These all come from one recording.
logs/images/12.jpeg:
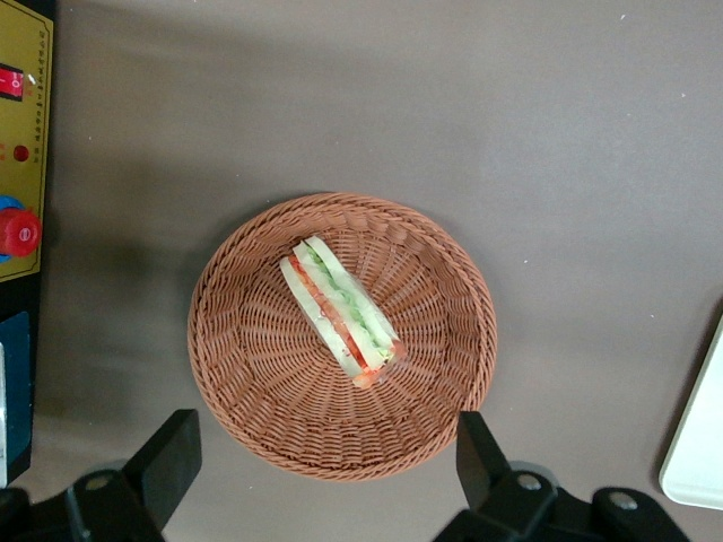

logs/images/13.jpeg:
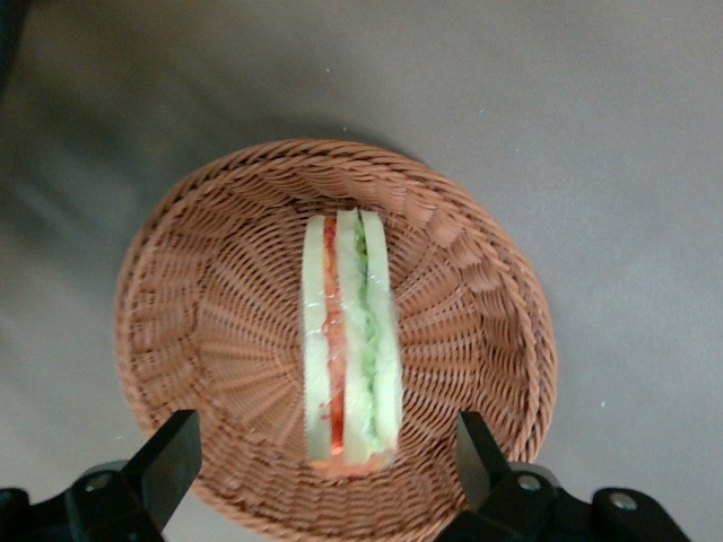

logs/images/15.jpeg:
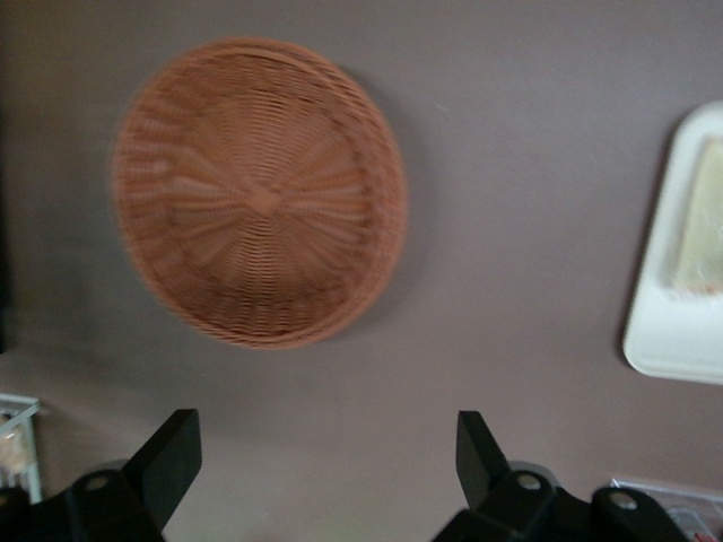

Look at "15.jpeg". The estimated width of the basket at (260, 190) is 288 millimeters.
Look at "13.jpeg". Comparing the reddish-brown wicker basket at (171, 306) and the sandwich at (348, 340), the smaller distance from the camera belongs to the sandwich.
